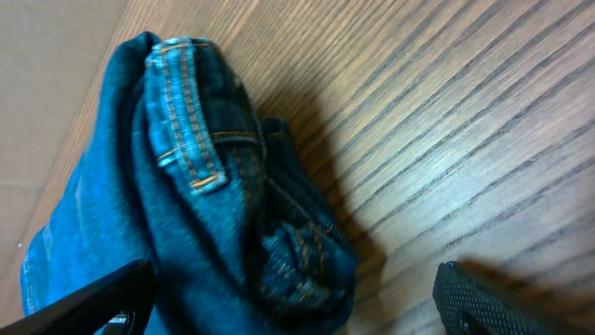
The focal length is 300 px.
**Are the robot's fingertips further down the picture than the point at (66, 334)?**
No.

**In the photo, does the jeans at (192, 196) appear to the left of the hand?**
yes

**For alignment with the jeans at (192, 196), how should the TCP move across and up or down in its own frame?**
33 mm left, 22 mm up.

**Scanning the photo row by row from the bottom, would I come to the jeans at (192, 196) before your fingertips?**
No.

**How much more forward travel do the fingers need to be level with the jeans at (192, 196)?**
12 mm forward.

